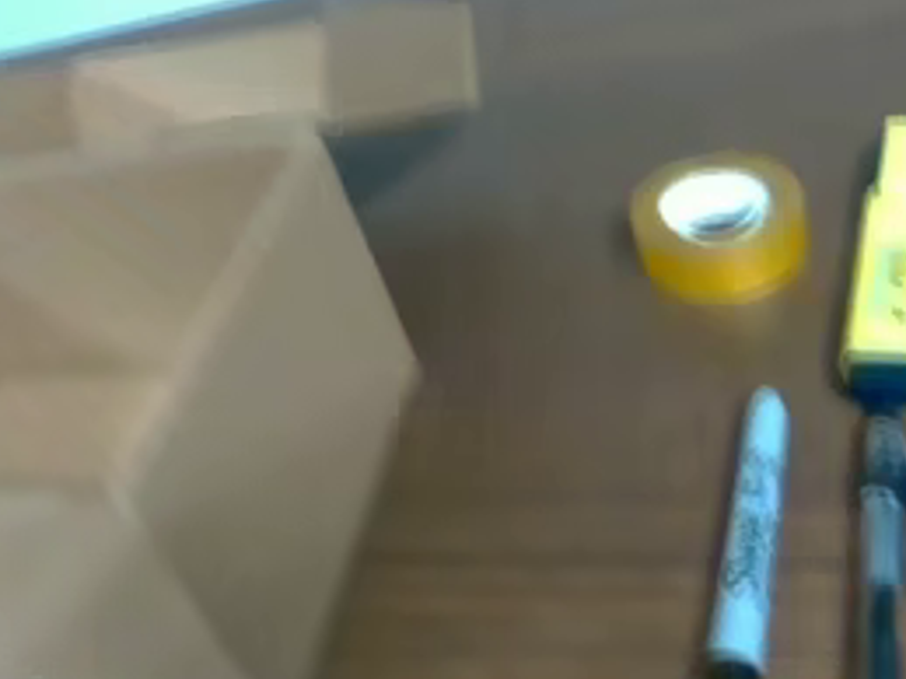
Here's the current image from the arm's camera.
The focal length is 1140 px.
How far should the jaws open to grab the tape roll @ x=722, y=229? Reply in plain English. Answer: The tape roll @ x=722, y=229 has a width of 5.3cm.
